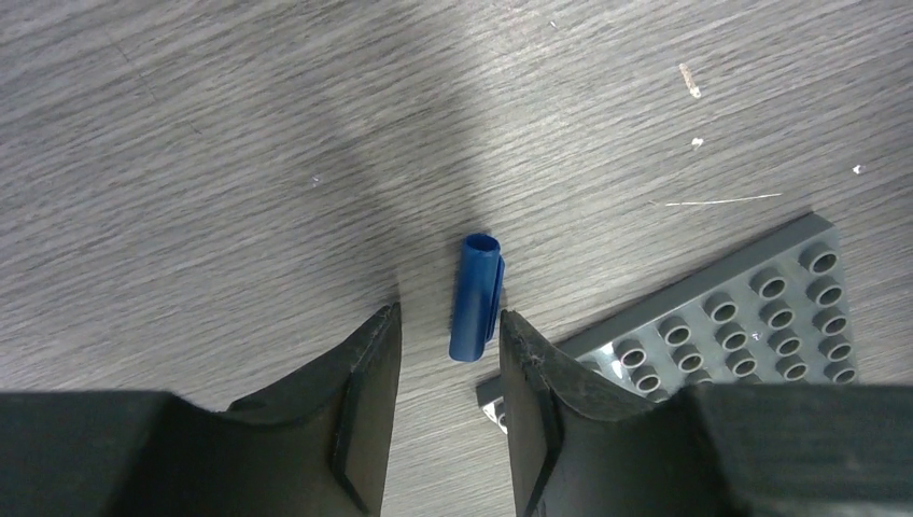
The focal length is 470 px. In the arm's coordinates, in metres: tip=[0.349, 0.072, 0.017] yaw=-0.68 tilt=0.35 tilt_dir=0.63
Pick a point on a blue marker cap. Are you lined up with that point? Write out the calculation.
Blue marker cap: at (477, 301)
Going straight down, the gripper lands at: (448, 317)
Error right in the picture ~ 0.008 m
Error up in the picture ~ 0.011 m
Picture right, in the arm's axes = (cos(yaw), sin(yaw)) = (cos(-0.68), sin(-0.68)) = (0.778, -0.629)
Picture up, in the arm's axes = (-sin(yaw), cos(yaw)) = (0.629, 0.778)
Move = error right * picture right + error up * picture up = 0.008 * (0.778, -0.629) + 0.011 * (0.629, 0.778) = (0.013, 0.004) m
New position = tip + move = (0.349, 0.072) + (0.013, 0.004) = (0.362, 0.076) m
Distance to move = sqrt(0.013**2 + 0.004**2) = 0.014 m
Lined up (within 0.02 m)? 0.014 < 0.02, so yes
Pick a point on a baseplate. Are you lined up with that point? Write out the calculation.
Baseplate: at (746, 323)
Going straight down, the gripper lands at: (448, 317)
Error right in the picture ~ 0.102 m
Error up in the picture ~ -0.009 m
Picture right, in the arm's axes = (cos(yaw), sin(yaw)) = (cos(-0.68), sin(-0.68)) = (0.778, -0.629)
Picture up, in the arm's axes = (-sin(yaw), cos(yaw)) = (0.629, 0.778)
Move = error right * picture right + error up * picture up = 0.102 * (0.778, -0.629) + (-0.009) * (0.629, 0.778) = (0.074, -0.071) m
New position = tip + move = (0.349, 0.072) + (0.074, -0.071) = (0.423, 0.001) m
Distance to move = sqrt(0.074**2 + (-0.071)**2) = 0.103 m
Lined up (within 0.02 m)? 0.103 >= 0.02, so no
